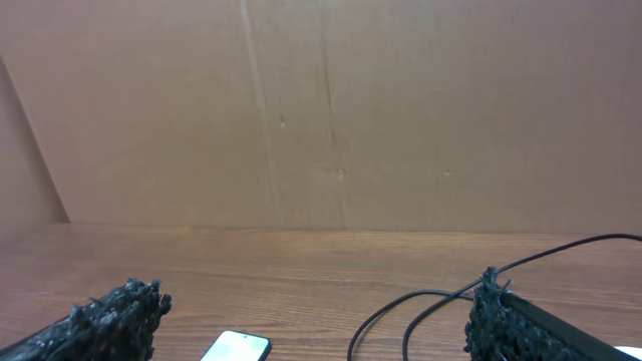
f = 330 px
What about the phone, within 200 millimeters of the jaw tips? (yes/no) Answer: no
